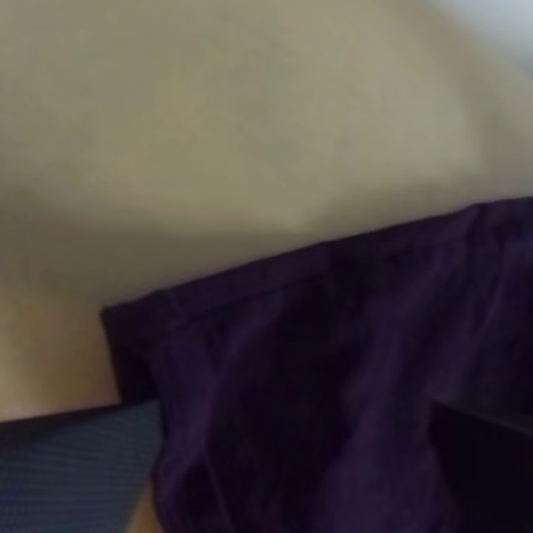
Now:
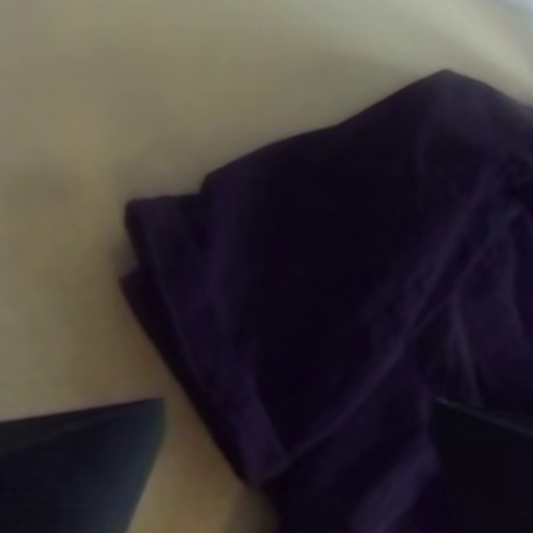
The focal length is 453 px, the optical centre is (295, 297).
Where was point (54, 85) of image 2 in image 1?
[65, 210]
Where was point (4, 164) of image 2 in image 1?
out of view
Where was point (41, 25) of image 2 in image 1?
[77, 58]
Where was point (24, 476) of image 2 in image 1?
on the gripper
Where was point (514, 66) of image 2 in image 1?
out of view
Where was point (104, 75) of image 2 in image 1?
[156, 214]
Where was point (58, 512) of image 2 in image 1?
on the gripper
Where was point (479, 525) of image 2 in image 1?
on the gripper
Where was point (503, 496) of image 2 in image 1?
on the gripper
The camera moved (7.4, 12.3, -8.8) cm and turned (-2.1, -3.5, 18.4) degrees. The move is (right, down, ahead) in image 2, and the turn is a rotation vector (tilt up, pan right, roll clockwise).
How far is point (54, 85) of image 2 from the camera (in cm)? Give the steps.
Match in image 1: (65, 210)
Lens distortion: too large to triangulate
Depth by eye ≈ 23.2 cm
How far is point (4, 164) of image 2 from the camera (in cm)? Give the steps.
Match in image 1: out of view, so can't triangulate
Depth by eye ≈ 20.7 cm
